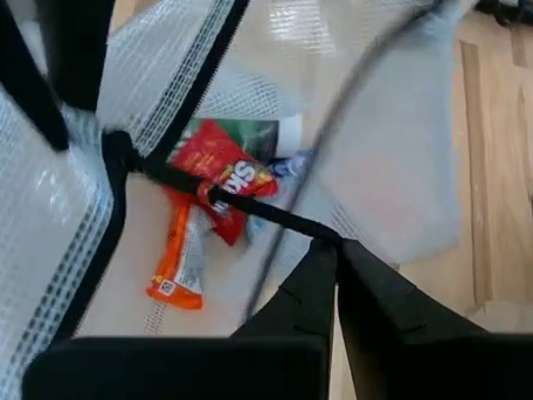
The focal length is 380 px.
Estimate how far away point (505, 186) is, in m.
0.36
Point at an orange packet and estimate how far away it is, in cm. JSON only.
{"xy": [174, 288], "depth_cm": 26.9}
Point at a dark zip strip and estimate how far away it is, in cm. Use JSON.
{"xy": [189, 100], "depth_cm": 13.6}
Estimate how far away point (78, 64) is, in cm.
9.6
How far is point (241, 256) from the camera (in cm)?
29.1
